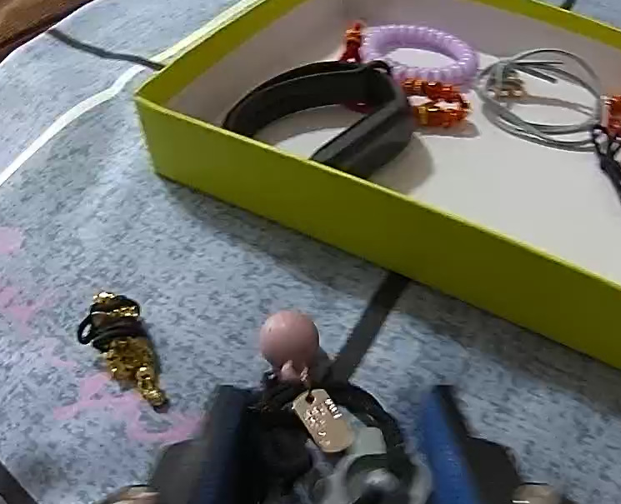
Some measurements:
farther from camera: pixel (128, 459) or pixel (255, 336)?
Pixel (255, 336).
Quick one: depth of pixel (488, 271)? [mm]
Approximately 120 mm.
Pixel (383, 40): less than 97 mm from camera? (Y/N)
N.
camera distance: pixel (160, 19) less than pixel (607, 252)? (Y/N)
N.
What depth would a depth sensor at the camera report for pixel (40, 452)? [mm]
Approximately 114 mm.
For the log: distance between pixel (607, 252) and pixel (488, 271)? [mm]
Approximately 57 mm.
